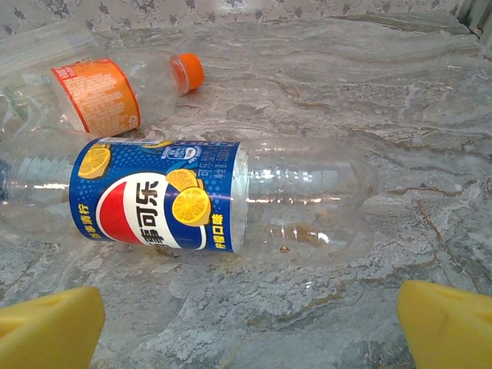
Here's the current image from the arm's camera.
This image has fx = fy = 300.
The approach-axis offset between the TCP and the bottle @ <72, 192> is 5 centimetres.
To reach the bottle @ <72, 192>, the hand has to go left.
